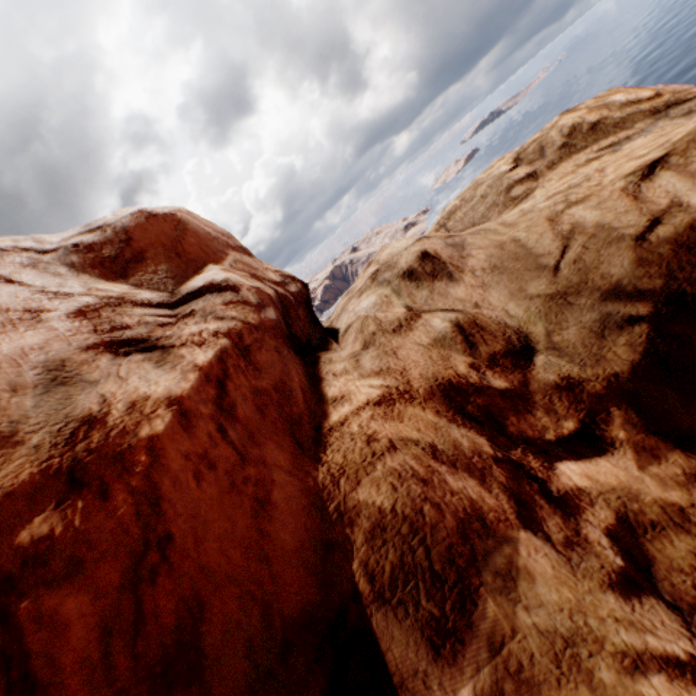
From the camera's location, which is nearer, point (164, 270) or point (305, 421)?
point (305, 421)

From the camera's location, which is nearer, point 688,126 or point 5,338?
point 5,338

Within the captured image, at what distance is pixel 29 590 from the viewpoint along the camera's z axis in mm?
2340

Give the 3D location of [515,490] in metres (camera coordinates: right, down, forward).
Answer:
(1.56, 1.35, 4.25)

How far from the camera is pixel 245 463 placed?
12.5 ft

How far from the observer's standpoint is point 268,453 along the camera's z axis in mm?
4050

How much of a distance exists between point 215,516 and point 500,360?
392 cm

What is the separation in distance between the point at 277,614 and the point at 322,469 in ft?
4.17

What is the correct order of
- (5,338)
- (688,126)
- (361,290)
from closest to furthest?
(5,338) → (688,126) → (361,290)

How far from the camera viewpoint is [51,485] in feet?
9.53

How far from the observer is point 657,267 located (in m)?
5.26

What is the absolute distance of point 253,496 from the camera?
3639 millimetres

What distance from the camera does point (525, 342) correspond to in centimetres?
601

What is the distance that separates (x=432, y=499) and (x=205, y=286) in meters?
3.93

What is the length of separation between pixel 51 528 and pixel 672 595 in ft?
14.1

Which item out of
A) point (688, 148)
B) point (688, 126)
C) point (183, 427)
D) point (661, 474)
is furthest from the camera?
point (688, 126)

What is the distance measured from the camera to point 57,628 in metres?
2.29

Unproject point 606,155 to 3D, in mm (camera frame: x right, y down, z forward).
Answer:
(4480, -3288, 8415)

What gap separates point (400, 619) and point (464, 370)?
3.11 meters

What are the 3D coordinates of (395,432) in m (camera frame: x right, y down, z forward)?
(0.46, 0.84, 4.47)

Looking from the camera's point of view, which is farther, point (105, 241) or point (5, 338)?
point (105, 241)

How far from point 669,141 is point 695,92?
296 cm

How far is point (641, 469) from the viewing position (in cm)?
443
